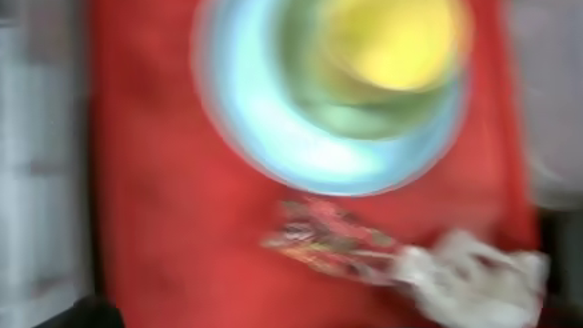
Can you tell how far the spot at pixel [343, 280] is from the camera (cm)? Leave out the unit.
29.9
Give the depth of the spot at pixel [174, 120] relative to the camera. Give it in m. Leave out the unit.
0.286
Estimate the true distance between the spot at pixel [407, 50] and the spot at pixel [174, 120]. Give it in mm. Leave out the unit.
153
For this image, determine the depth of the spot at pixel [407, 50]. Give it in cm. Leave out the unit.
22.5
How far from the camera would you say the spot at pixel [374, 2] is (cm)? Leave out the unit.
22.7
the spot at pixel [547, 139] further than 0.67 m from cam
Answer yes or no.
no
